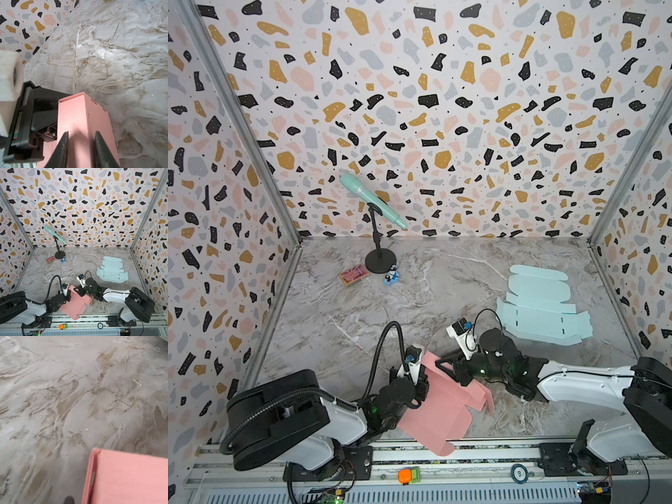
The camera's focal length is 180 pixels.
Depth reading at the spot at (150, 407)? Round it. Looks like 23 cm.
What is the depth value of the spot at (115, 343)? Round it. The spot at (115, 343) sits about 33 cm away.
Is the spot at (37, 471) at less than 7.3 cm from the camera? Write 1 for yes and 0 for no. 0
